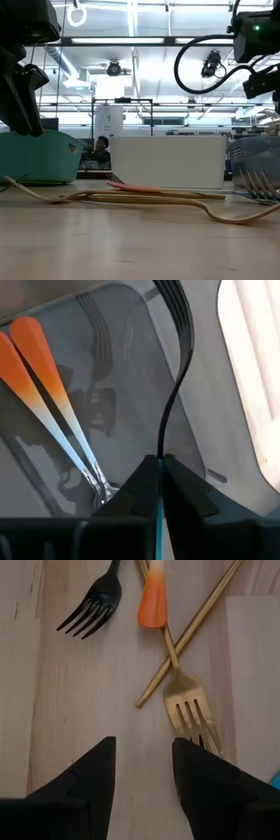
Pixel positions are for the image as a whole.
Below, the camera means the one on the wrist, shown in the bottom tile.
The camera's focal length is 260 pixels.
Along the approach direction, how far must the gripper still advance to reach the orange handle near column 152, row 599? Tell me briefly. Approx. 9.3 cm.
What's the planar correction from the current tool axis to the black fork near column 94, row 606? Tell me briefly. 3.4 cm left and 6.0 cm up in the tool frame.
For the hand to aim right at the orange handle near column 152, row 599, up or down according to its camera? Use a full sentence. Shift up, then it points at the orange handle near column 152, row 599.
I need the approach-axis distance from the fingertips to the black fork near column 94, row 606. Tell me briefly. Approx. 11.0 cm.
